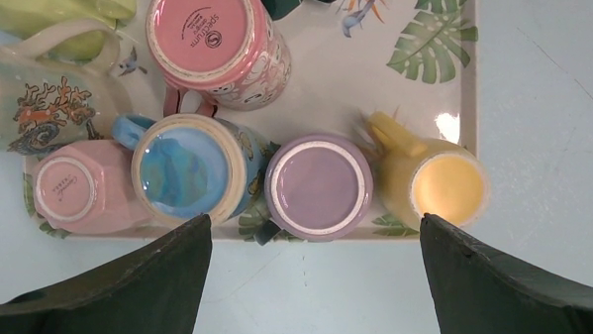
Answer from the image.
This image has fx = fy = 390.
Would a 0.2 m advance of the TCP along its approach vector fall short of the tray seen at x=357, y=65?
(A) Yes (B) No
A
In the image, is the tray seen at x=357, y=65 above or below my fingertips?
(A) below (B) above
B
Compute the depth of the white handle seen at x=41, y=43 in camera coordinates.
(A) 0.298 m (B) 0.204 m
A
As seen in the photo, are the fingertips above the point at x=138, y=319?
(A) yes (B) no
A
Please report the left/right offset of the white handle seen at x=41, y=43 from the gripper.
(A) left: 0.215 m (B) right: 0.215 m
A
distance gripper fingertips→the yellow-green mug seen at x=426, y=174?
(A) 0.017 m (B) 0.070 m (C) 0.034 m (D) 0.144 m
D
